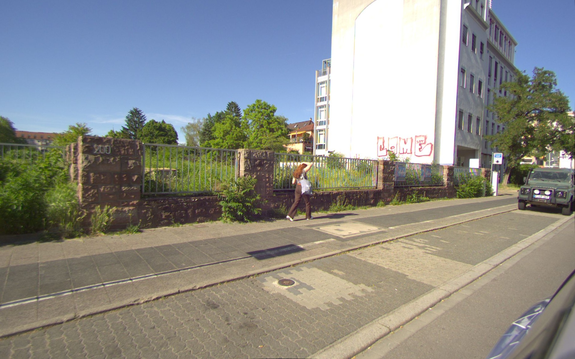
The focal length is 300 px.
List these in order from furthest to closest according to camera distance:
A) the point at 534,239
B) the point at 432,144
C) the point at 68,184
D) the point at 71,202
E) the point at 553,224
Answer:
the point at 432,144, the point at 553,224, the point at 534,239, the point at 68,184, the point at 71,202

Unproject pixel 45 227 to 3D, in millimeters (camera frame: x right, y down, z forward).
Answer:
(-4302, 897, 5370)

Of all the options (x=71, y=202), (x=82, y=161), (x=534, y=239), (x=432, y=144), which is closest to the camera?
(x=82, y=161)

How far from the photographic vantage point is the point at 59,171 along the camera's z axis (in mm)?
7921

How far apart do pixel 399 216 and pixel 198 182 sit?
20.4ft

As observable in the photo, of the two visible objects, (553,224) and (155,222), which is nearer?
(155,222)

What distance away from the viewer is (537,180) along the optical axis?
13941 mm

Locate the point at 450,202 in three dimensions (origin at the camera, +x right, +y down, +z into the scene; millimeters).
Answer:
(8012, 1207, 14291)

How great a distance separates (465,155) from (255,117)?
32.0 m

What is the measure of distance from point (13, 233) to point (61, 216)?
676 millimetres

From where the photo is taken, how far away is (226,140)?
203 feet

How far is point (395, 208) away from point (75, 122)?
2415 centimetres

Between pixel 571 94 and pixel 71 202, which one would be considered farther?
pixel 571 94

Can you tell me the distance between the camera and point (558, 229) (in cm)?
899

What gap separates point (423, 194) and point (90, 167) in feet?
45.6

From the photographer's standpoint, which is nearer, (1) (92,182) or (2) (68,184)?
(1) (92,182)

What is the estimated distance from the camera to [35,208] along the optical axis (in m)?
5.14

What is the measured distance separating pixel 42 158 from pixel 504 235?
1230cm

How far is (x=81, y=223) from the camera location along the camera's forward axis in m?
5.57

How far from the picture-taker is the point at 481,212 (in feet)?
37.0

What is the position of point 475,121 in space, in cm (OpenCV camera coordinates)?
(1815, -503, 2817)

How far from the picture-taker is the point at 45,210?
538cm

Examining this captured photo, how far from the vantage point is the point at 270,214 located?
8.44m
